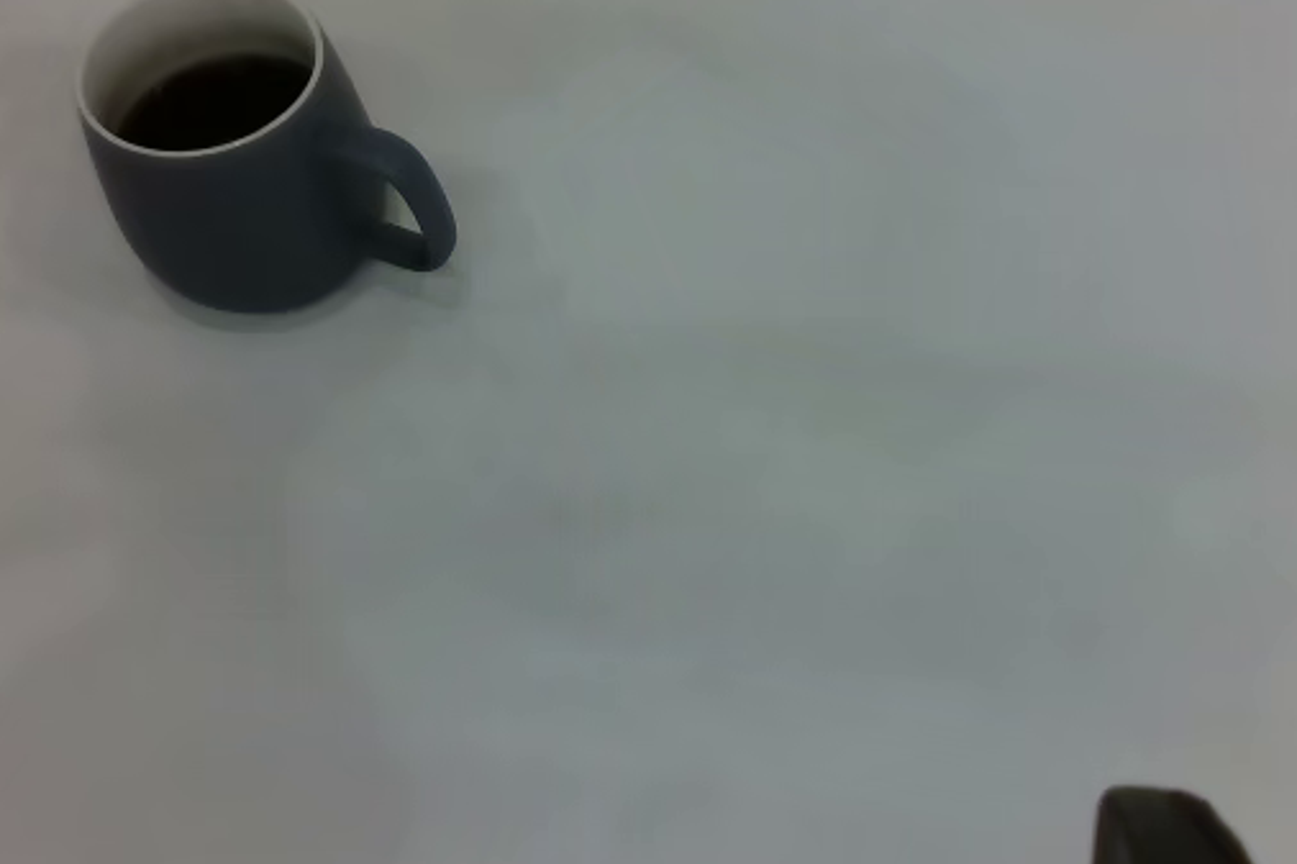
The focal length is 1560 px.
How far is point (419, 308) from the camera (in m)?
0.586
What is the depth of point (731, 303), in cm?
58.9
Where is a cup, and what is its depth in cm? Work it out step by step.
Location: (262, 219)
Edges: (116, 219), (357, 99)
Apparent size = √((357 − 116)² + (219 − 99)²) = 269 px
Real size ≈ 9.7 cm
Depth = focal length × real size ÷ apparent size = 1560 × 9.7 ÷ 269 = 56.3 cm
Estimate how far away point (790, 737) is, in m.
0.502
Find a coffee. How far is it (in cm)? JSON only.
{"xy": [211, 103], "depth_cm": 56.7}
